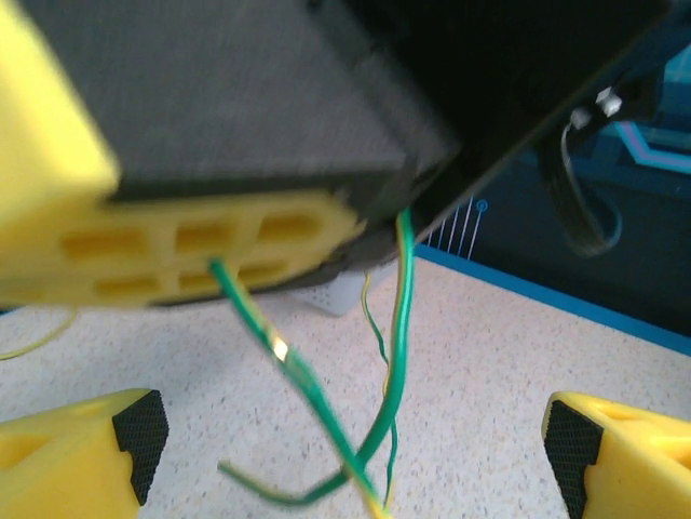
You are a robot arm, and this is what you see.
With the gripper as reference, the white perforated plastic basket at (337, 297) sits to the left.
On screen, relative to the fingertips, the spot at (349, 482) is lower.
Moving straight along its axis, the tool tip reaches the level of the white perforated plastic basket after 353 millimetres.
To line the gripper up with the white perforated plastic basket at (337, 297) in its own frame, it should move 17 millimetres left and 193 millimetres down.
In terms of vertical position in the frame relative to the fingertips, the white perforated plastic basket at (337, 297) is further up.
